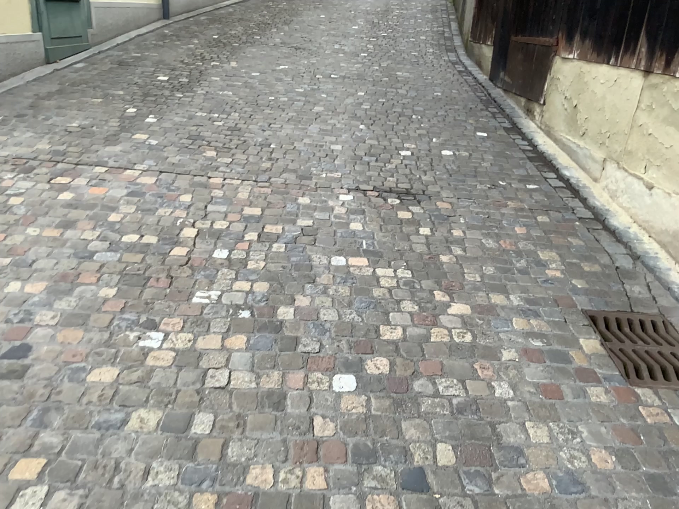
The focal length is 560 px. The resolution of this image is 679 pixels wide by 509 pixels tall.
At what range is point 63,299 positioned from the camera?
241 centimetres

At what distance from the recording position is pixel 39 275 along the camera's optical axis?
2.57 metres

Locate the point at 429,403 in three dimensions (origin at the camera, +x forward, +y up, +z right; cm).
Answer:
(201, -53, 34)

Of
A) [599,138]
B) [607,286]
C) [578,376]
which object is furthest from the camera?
[599,138]

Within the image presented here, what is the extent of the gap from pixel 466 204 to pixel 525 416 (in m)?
1.84

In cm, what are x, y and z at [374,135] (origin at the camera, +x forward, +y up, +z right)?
(461, 98, 33)

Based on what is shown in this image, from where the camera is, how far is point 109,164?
12.1 feet

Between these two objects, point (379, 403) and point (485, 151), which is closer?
point (379, 403)

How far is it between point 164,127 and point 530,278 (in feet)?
10.1

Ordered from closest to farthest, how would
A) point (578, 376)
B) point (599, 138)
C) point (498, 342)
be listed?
point (578, 376) < point (498, 342) < point (599, 138)

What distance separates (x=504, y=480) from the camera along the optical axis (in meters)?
1.74

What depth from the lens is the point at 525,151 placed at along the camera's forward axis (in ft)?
15.4

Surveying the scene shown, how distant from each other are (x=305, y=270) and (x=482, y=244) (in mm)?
1043

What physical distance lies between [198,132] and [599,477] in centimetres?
364

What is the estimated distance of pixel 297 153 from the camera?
410 cm

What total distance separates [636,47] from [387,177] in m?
1.77

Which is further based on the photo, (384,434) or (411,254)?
(411,254)

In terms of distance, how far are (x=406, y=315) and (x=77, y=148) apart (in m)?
2.79

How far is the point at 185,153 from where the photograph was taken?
396 centimetres

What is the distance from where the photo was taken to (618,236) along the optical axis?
3.39 m

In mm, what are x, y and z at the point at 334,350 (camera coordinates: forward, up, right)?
(2242, -379, 1)

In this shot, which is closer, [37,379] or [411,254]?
[37,379]

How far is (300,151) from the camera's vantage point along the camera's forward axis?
4.15 meters
